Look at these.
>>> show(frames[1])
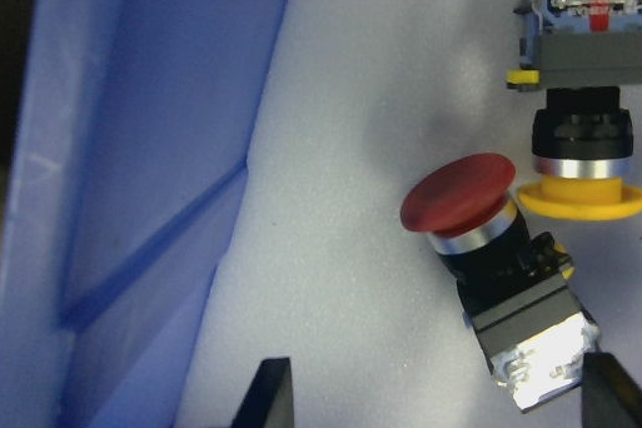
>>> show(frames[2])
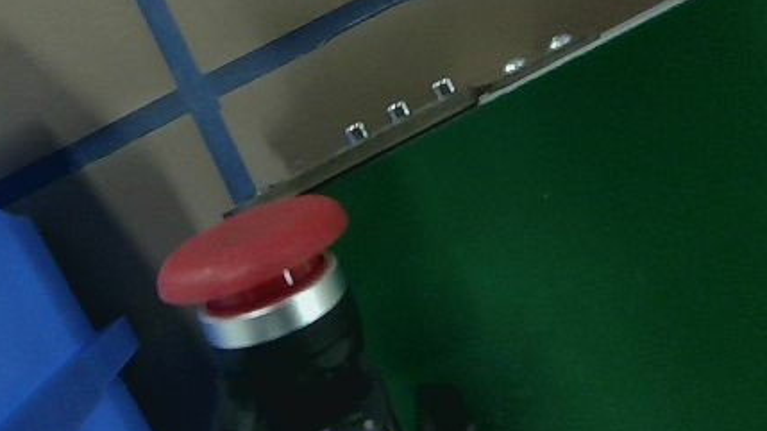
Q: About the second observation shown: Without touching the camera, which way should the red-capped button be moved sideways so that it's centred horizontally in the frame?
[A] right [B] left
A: A
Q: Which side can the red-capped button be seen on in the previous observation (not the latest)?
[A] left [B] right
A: B
